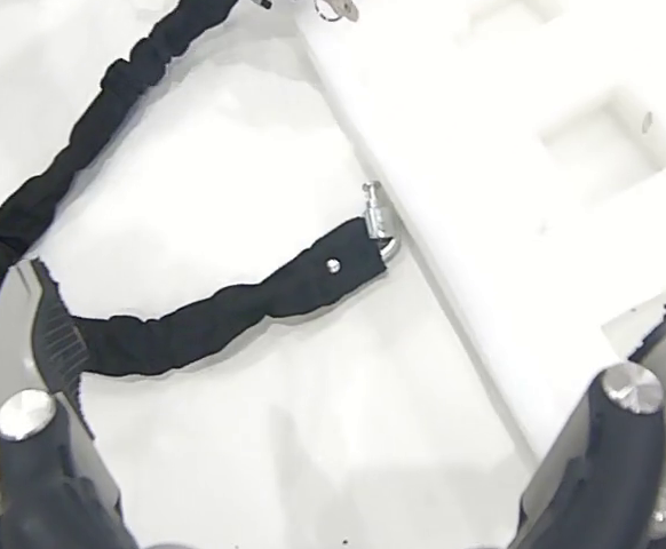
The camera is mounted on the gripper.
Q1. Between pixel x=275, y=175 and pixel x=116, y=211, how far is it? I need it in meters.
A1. In the real scene, pixel x=116, y=211 and pixel x=275, y=175 are separated by 0.105 metres, point to point.

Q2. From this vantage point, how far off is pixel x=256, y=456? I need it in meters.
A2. Pixel x=256, y=456 sits 0.290 metres from the camera.

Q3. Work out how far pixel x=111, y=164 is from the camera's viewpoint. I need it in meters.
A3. From the viewpoint of this photo, pixel x=111, y=164 is 0.354 metres away.

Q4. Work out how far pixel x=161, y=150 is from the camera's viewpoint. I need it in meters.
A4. The distance from the camera to pixel x=161, y=150 comes out to 0.348 metres.

